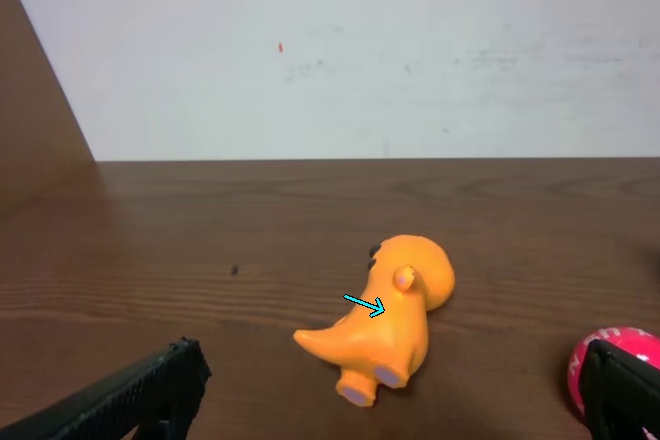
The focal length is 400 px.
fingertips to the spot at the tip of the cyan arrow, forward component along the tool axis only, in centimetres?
About 13.1 centimeters along the axis.
